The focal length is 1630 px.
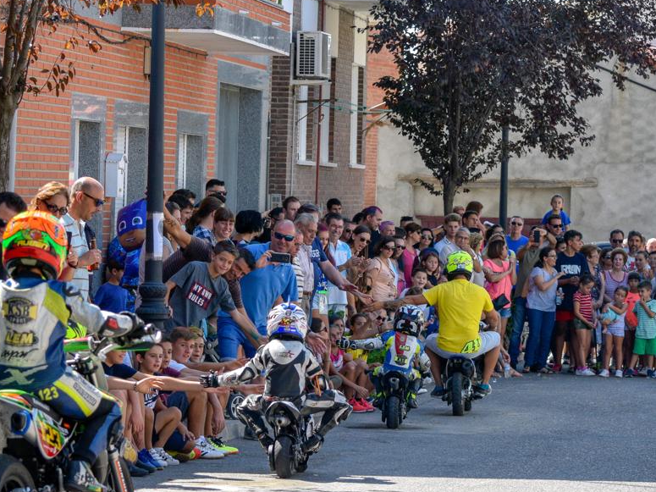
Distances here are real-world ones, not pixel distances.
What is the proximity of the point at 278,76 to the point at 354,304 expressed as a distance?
30.4 ft

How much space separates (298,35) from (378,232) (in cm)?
633

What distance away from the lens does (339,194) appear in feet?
95.7

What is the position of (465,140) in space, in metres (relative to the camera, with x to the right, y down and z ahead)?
(2.27, -1.74, 26.95)

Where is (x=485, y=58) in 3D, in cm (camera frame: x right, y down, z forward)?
(242, -288, 2522)

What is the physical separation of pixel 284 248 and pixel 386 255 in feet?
14.0

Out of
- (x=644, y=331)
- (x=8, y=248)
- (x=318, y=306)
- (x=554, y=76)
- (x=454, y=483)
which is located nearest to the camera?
(x=8, y=248)

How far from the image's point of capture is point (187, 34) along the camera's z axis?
20.7 m

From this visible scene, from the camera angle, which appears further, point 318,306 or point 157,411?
point 318,306

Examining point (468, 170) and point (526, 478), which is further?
point (468, 170)

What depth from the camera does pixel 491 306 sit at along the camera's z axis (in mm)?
17274

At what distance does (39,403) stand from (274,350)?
13.5 ft

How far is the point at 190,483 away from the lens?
11226 mm

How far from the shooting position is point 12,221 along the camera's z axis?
793 cm

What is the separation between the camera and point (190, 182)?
2243 centimetres

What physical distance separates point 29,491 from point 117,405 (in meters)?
0.81

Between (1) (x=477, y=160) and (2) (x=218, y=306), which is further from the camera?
(1) (x=477, y=160)

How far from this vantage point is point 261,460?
41.9 ft

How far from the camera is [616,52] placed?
27.7 meters

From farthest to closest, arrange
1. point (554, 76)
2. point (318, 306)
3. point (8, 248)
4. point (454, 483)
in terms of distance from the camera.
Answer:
point (554, 76) > point (318, 306) > point (454, 483) > point (8, 248)

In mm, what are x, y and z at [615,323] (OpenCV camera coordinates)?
(3865, 1037, 21995)

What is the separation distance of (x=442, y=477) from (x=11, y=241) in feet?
16.5

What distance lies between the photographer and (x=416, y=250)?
21164mm
